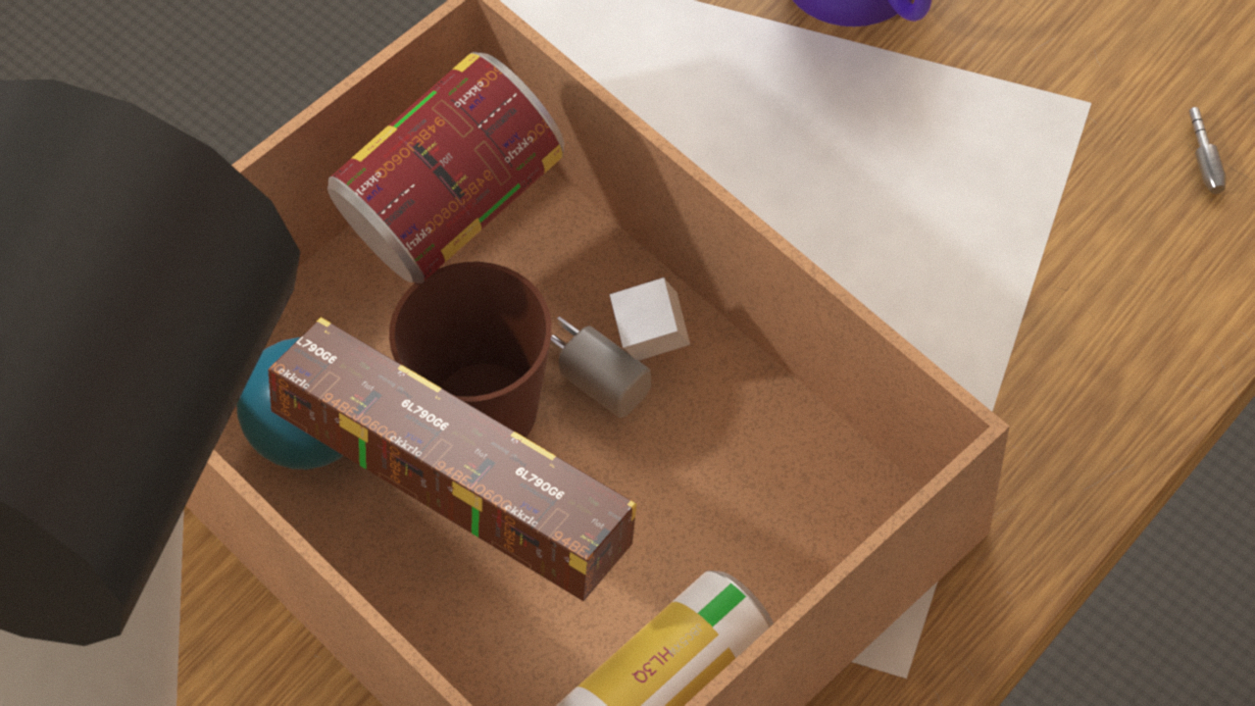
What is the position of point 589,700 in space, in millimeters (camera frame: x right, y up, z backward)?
(-19, -175, -1347)

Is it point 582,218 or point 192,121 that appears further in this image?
point 192,121

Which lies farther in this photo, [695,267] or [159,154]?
[695,267]

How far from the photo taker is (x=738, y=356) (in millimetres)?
1503

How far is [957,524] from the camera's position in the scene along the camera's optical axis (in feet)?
4.556

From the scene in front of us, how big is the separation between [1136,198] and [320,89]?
53.88 inches

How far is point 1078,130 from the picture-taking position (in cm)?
157.6

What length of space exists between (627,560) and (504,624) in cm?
7.5

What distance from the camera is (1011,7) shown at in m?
1.624

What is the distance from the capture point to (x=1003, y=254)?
1.535m

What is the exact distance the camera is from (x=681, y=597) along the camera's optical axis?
4.533 ft

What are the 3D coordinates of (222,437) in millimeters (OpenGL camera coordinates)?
(-225, -47, -1488)

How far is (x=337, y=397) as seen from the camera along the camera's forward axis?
1371 millimetres

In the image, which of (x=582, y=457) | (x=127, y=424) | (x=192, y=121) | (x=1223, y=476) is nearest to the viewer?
(x=127, y=424)

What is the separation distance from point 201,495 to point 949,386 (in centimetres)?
39.7

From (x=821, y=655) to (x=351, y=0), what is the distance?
5.239 ft

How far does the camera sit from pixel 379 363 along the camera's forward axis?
1.386m

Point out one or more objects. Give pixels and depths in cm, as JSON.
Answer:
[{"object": "cube", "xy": [649, 319], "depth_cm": 145.2}, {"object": "box", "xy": [452, 458], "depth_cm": 135.1}]
